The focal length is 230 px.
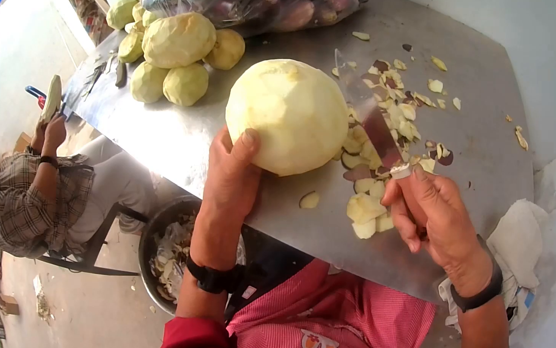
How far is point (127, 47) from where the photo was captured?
1.638 ft

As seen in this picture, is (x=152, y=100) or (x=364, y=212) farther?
(x=152, y=100)

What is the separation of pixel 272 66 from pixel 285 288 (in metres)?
0.35

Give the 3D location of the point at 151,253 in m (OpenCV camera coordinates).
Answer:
(-0.647, 0.391, 1.009)

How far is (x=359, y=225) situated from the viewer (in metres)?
0.26

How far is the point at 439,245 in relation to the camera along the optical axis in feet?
0.53

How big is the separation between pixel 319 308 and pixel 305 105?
1.216 feet

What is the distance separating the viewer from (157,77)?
37.9 centimetres

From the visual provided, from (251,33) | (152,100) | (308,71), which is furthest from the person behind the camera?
(251,33)

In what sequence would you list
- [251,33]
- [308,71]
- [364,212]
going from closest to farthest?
1. [308,71]
2. [364,212]
3. [251,33]

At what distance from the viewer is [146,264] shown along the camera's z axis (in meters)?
0.96

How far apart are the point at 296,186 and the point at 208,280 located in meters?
0.17

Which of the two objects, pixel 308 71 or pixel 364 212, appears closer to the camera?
pixel 308 71

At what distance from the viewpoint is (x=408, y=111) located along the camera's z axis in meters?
0.32

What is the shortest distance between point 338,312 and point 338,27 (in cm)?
63.3

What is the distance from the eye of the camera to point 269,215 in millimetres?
294

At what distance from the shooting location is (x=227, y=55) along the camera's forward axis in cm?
39.9

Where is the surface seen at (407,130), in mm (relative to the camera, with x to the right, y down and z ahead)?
(188, -66, 301)

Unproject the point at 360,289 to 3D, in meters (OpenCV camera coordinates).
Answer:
(0.175, 0.248, 0.438)

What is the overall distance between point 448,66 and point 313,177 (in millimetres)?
411

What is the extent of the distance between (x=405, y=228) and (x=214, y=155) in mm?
215

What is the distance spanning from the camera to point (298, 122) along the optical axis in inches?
7.68
